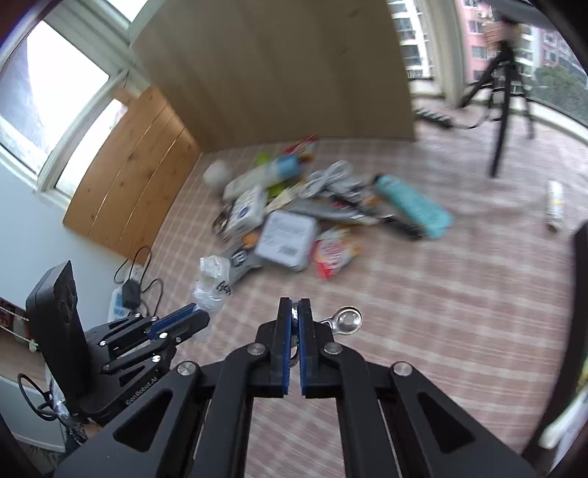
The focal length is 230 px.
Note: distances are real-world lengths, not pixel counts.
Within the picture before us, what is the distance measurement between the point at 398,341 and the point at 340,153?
28.4cm

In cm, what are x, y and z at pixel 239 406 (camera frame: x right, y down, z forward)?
(-1.6, 4.7, 5.2)

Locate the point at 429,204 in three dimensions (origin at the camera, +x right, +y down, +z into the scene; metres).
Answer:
(0.161, -0.049, 0.235)

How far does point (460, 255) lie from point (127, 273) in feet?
2.218

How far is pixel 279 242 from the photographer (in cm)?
28.2

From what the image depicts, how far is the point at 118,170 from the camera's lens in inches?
16.08

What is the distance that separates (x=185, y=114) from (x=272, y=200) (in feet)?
1.203

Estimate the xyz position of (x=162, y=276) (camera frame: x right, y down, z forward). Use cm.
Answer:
(-28.9, 6.8, 42.9)

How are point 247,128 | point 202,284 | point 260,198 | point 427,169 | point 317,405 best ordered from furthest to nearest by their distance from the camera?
point 247,128, point 260,198, point 427,169, point 317,405, point 202,284

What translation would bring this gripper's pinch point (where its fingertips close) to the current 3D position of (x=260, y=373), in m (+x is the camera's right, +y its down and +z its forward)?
(-0.014, 0.010, -0.057)

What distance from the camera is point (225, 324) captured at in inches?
12.10

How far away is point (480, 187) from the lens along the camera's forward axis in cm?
21.3

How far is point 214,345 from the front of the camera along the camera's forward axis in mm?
300

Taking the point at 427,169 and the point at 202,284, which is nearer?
the point at 202,284

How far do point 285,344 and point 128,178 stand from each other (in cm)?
57.5

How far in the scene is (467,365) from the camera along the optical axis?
0.509ft

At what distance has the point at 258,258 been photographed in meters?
0.310

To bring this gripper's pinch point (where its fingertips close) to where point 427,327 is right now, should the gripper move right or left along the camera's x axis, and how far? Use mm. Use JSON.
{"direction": "right", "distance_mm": 136}

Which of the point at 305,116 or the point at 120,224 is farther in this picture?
the point at 120,224

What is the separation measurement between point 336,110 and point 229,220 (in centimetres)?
24.0

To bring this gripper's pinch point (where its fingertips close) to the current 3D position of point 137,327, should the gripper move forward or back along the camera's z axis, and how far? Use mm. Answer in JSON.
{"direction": "forward", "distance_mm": 28}

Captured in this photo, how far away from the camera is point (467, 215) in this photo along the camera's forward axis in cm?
21.3

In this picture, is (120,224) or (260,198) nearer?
(260,198)

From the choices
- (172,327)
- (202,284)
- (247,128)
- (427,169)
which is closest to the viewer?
(172,327)

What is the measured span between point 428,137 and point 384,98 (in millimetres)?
93

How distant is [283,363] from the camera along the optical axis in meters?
0.078

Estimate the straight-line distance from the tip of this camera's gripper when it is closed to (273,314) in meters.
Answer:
0.162
